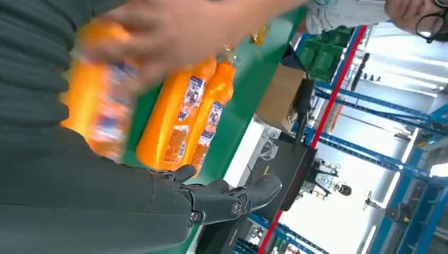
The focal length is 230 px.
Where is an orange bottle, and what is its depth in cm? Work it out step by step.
Pixel: (162, 143)
Endpoints: (156, 102), (196, 116)
Apparent size = √((196 - 156)² + (116 - 102)²) = 42 px
Real size ≈ 7.5 cm
Depth = focal length × real size / apparent size = 230 × 7.5 / 42 = 41.1 cm
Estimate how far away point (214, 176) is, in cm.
79.4
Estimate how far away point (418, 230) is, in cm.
206.7
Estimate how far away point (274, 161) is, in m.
1.075
